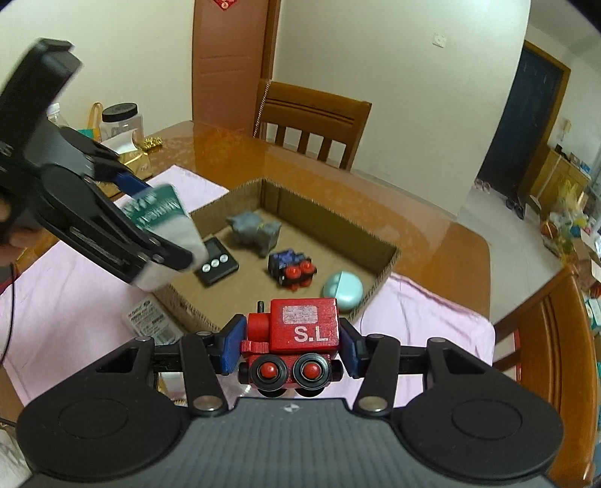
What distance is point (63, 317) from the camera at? 29.5 cm.
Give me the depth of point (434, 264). 46.2 cm.
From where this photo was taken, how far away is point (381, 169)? 207.3 cm.
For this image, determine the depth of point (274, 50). 181.7 cm.
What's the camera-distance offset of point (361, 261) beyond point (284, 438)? 37.0 cm.
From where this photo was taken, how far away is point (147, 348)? 8.1 cm.
